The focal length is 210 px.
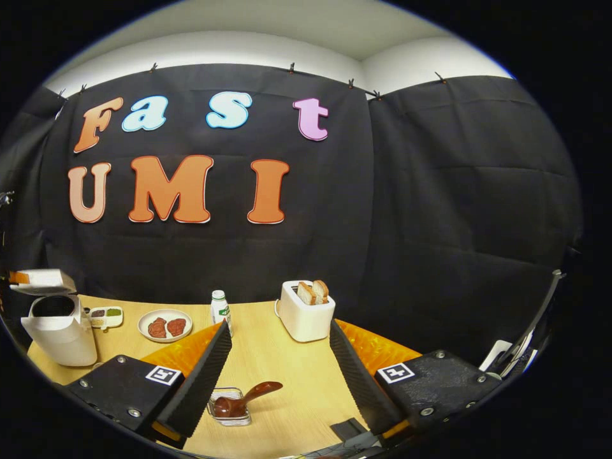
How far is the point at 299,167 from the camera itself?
0.834 m

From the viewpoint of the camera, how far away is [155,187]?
0.621 meters

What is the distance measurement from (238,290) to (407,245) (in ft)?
2.495

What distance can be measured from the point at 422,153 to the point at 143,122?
47.69 inches

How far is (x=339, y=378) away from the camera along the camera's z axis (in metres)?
0.376

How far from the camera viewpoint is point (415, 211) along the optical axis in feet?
2.520

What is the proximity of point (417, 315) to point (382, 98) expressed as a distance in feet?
4.052

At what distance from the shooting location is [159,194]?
24.93 inches

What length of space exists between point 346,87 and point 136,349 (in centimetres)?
161.1

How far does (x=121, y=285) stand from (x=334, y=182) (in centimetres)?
114.1

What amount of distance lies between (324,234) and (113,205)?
0.957 m

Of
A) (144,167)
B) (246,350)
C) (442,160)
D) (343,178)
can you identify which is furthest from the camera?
(343,178)

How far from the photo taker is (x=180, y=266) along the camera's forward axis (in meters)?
0.713

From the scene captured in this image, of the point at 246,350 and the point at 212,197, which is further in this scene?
the point at 212,197

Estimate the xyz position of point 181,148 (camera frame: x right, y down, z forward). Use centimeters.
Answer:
(-47.8, -37.4, 63.4)

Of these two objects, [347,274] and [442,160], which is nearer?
[442,160]

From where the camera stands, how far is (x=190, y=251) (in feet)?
2.370

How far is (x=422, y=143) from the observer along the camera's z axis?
0.716 metres

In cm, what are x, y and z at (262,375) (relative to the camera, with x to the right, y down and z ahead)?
(-9.2, 41.3, 37.3)

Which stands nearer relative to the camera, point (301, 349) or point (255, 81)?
point (301, 349)

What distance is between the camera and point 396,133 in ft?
2.731

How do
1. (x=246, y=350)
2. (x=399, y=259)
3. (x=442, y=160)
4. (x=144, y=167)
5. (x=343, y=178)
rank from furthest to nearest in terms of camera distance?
1. (x=343, y=178)
2. (x=399, y=259)
3. (x=442, y=160)
4. (x=144, y=167)
5. (x=246, y=350)

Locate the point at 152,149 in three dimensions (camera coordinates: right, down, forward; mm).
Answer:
(-600, -377, 583)
